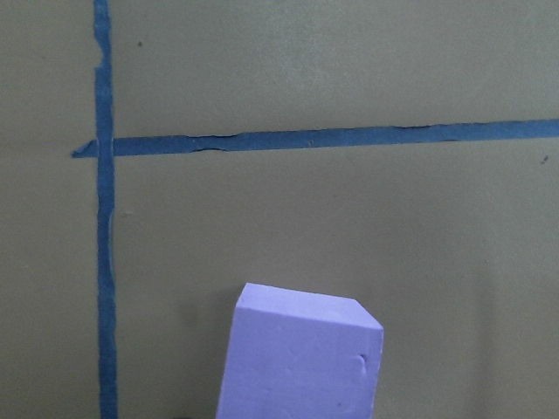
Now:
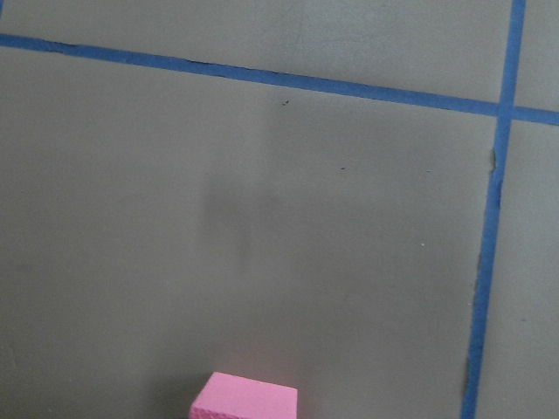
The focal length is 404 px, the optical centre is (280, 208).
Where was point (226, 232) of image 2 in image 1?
[509, 352]
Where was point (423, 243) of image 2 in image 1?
out of view
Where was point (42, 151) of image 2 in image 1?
[226, 294]
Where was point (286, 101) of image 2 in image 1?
[546, 158]
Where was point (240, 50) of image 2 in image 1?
[467, 99]
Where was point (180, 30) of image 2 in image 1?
[377, 86]
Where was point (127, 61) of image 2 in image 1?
[315, 144]
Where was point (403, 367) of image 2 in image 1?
out of view
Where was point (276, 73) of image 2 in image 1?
[523, 122]
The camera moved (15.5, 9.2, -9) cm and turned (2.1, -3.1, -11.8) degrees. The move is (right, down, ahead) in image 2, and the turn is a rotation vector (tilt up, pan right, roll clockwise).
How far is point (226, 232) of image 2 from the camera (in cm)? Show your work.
Same point in image 1: (509, 352)
Lens distortion: small
Without the rotation = (509, 352) rotated by (-2.1, 3.1, 11.8) degrees = (505, 422)
Parallax in x = 505 - 226 = 279 px
Pixels from centre = 505 - 280 = 225 px
Depth = (focal length × move right - pixels from centre × move ahead) / parallax = (404 × 15.5 - 225 × (-9)) / 279 = (6262 - (-2025)) / 279 = 8287 / 279 = 29.7 cm
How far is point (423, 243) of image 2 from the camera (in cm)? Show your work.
Same point in image 1: out of view, so can't triangulate
Depth ≈ 29.0 cm
